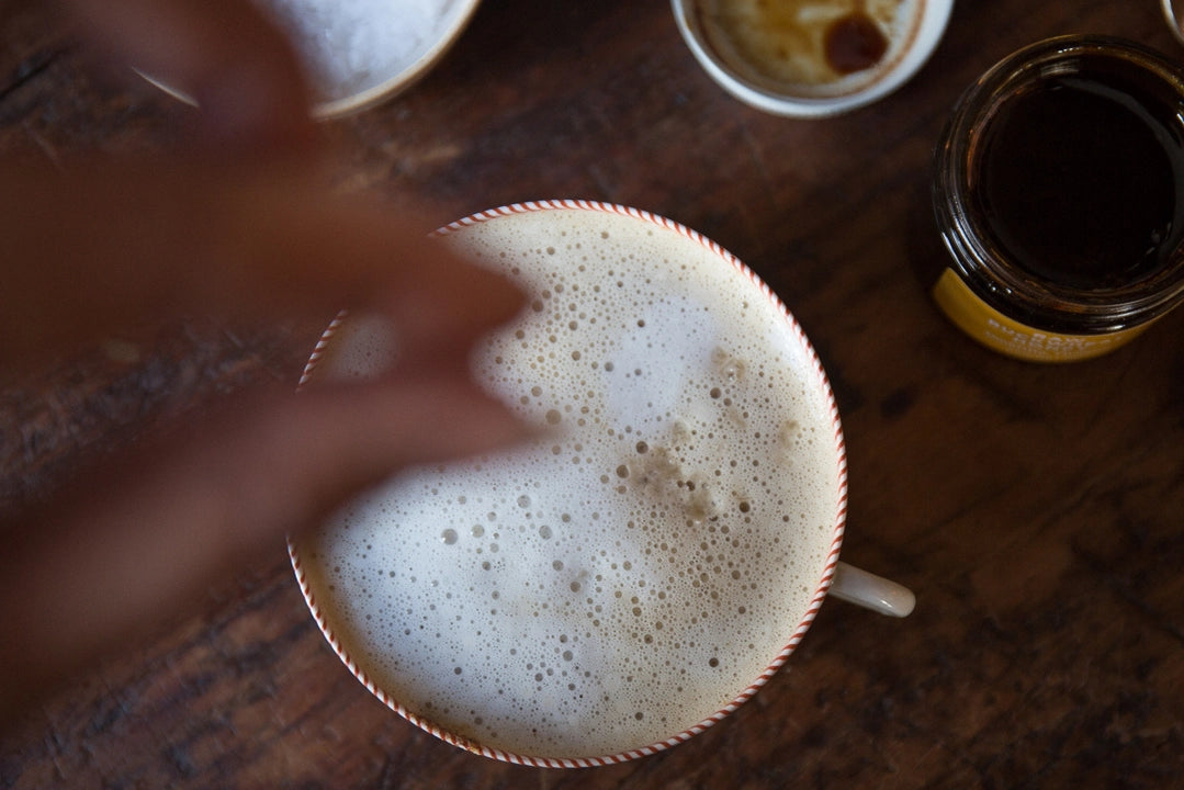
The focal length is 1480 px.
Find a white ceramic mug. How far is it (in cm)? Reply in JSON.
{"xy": [598, 505], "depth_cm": 32.5}
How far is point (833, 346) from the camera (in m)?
0.350
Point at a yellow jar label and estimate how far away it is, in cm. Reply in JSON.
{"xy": [1016, 330], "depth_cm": 32.4}
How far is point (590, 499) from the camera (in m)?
0.325
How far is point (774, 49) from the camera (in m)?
0.356
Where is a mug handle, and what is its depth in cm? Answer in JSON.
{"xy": [870, 591], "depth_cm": 31.8}
